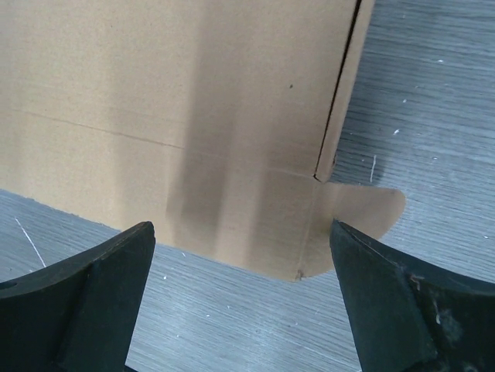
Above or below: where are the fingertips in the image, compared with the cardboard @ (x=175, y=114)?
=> The fingertips appear below the cardboard @ (x=175, y=114) in the image.
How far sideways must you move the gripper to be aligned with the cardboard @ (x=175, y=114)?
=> Centering the tool tip on the cardboard calls for a sideways translation of 31 mm to the left.
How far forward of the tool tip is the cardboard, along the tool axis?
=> In the gripper's forward direction, the gap from the tips to the cardboard measures 41 mm.
